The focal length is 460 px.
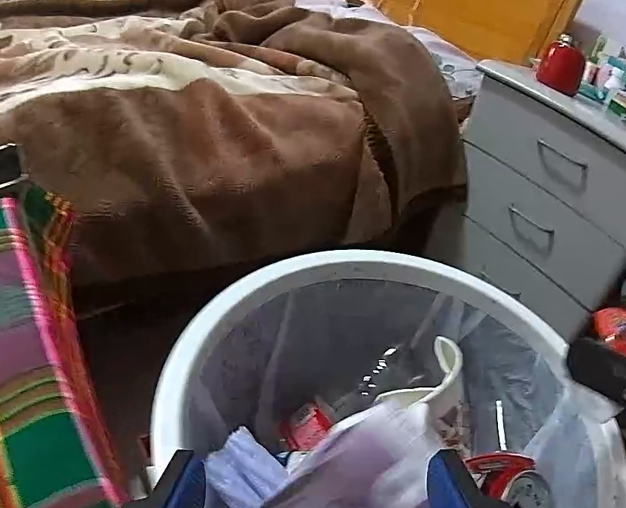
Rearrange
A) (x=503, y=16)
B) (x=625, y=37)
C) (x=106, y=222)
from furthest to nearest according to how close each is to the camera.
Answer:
(x=503, y=16), (x=625, y=37), (x=106, y=222)

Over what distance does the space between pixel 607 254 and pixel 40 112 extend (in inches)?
33.98

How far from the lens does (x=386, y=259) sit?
0.925 feet

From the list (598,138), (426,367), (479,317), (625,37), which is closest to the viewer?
(479,317)

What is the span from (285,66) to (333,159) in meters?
0.262

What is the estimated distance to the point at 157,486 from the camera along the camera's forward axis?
0.295 ft

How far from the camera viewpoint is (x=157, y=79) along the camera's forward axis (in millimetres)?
621

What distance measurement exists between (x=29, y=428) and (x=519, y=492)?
252 millimetres

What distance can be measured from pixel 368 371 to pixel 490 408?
91mm

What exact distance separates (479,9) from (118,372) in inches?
46.73

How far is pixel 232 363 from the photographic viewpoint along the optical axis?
0.243 m

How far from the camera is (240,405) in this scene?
0.270 metres

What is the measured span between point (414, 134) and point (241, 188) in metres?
0.305

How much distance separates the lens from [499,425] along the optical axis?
0.921 feet

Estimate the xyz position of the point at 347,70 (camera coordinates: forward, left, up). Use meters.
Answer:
(0.758, -0.058, 0.327)

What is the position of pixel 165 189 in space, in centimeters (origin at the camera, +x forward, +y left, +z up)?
(55.1, 18.4, 8.5)

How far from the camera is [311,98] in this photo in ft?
2.326

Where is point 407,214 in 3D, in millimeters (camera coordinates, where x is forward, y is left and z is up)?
(791, -164, 72)

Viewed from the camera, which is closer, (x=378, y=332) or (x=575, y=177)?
(x=378, y=332)

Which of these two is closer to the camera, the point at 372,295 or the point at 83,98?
the point at 372,295

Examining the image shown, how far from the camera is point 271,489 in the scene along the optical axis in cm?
17.2

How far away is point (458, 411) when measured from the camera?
0.240m

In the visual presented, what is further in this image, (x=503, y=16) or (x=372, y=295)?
(x=503, y=16)
